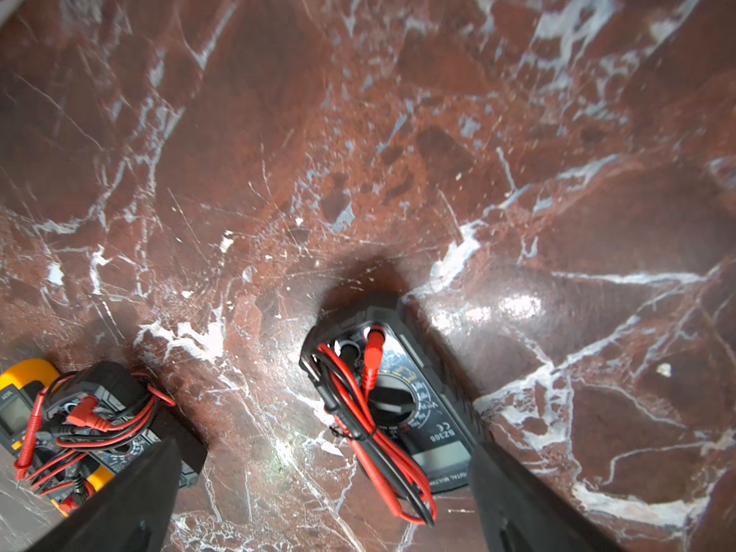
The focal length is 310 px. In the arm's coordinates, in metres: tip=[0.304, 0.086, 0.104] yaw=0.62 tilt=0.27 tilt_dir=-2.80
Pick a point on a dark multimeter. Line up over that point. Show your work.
Dark multimeter: at (422, 411)
Where the gripper would land: (359, 330)
Error right in the picture ~ 0.036 m
Error up in the picture ~ -0.041 m
Picture right, in the arm's axes = (cos(yaw), sin(yaw)) = (cos(0.62), sin(0.62)) = (0.814, 0.581)
Picture up, in the arm's axes = (-sin(yaw), cos(yaw)) = (-0.581, 0.814)
Move = error right * picture right + error up * picture up = 0.036 * (0.814, 0.581) + (-0.041) * (-0.581, 0.814) = (0.053, -0.012) m
New position = tip + move = (0.304, 0.086) + (0.053, -0.012) = (0.357, 0.074) m
Length of the move = sqrt(0.053**2 + (-0.012)**2) = 0.054 m
Lined up to begin with (within 0.02 m)? 0.054 >= 0.02, so no
